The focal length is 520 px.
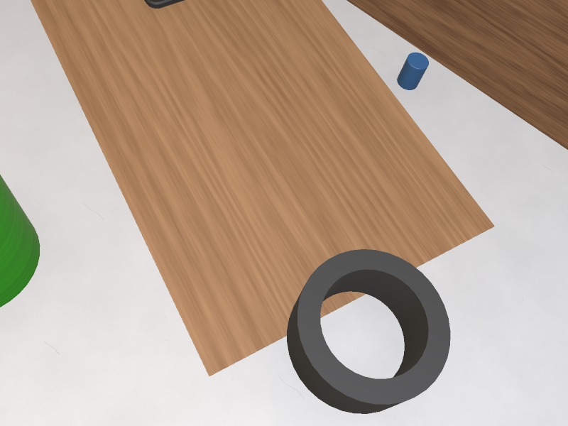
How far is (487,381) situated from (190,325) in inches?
9.02

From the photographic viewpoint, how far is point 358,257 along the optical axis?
37.7 centimetres

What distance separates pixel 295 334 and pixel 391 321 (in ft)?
0.306

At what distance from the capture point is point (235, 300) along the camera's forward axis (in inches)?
15.68

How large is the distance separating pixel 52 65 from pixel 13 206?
7.58 inches

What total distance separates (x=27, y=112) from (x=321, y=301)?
303mm

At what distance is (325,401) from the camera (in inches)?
14.53

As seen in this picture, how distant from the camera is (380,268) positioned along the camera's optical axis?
1.231 feet

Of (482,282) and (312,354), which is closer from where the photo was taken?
(312,354)

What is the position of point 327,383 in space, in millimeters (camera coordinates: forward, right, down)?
(333, 28, 109)

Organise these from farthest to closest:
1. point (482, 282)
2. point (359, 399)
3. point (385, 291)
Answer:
point (482, 282) > point (385, 291) > point (359, 399)

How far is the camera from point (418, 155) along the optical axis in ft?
1.603

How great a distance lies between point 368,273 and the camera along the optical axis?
0.381 metres

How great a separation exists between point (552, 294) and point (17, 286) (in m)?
0.423

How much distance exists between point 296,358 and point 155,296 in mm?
116

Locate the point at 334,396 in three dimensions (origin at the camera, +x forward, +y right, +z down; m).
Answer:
(0.347, 0.033, 0.122)

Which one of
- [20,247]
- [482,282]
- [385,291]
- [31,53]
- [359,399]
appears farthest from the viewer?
[31,53]

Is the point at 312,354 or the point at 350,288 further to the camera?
the point at 350,288

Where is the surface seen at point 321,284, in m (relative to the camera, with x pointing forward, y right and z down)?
(0.363, 0.026, 0.050)

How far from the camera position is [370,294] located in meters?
0.414

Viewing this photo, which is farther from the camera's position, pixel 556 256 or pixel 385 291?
pixel 556 256

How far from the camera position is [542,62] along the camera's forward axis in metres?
0.856

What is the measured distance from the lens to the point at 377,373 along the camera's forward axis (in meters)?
0.389
